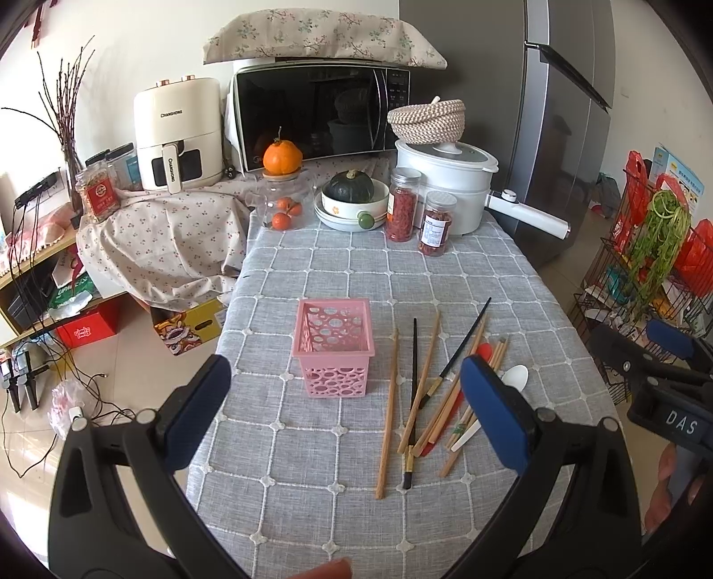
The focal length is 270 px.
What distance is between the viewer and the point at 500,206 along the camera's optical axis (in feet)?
1.683

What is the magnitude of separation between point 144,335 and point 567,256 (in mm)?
1875

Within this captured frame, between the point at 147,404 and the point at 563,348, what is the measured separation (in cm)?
96.3

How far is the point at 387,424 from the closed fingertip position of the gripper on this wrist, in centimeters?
19.8

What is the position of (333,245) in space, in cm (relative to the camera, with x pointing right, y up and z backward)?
(-2.1, 7.0, -54.8)

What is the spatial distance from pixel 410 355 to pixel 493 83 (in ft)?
2.355

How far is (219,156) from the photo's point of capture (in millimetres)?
602

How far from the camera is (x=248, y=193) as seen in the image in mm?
620

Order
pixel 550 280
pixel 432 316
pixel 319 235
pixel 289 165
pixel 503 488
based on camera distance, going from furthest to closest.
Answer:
pixel 550 280 → pixel 319 235 → pixel 289 165 → pixel 432 316 → pixel 503 488

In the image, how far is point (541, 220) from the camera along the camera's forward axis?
46.4cm

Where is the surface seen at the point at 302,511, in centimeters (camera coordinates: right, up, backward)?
(-4.2, -23.2, -20.0)

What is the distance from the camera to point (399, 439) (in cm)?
26.4

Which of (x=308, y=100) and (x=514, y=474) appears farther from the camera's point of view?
(x=308, y=100)

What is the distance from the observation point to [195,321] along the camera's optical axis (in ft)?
2.202

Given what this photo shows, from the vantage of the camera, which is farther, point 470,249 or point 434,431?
point 470,249

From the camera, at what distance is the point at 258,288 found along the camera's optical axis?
45.0 cm

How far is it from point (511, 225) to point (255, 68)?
0.754m

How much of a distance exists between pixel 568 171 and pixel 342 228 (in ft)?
2.604

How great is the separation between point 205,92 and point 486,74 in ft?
2.380

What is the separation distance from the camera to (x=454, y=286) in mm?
458

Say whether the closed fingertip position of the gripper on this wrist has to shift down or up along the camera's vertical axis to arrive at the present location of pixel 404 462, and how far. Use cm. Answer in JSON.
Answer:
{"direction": "down", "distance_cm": 16.2}

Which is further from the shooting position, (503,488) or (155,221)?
(155,221)

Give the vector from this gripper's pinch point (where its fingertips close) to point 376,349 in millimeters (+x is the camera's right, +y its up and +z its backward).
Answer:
(44, -60, -235)

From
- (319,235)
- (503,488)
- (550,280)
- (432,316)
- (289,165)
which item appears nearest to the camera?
(503,488)

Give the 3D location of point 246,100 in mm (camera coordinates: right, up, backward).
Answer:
(-209, 383, -467)

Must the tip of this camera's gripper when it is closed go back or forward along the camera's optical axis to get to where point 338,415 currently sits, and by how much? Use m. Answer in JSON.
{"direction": "forward", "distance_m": 0.161}

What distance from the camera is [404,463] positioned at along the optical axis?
0.242 meters
